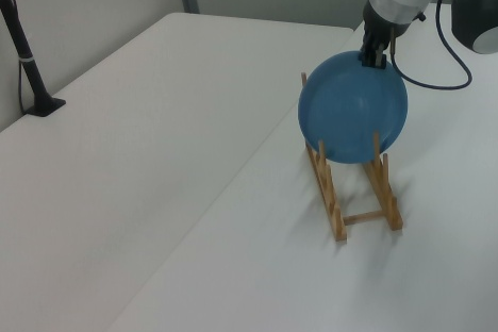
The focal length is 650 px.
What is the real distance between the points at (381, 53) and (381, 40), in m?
0.02
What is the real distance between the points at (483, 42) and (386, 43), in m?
0.20
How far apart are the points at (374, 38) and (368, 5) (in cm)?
6.4
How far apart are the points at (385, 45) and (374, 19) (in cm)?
5.7
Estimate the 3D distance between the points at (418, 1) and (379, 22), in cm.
8.7
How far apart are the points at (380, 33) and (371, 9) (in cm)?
4.2
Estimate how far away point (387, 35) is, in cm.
96.9
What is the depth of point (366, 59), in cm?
103.4
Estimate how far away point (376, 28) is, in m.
0.96
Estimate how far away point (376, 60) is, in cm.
100.3
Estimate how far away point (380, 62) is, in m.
1.00
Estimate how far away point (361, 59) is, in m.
1.10
